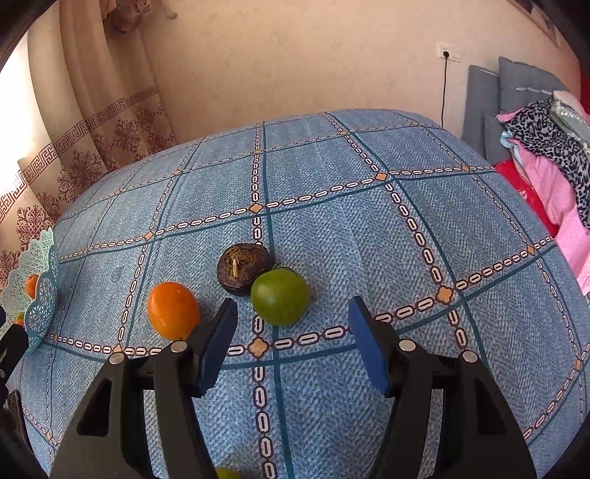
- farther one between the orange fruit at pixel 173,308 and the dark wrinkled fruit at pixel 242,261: the dark wrinkled fruit
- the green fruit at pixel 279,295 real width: 1.3in
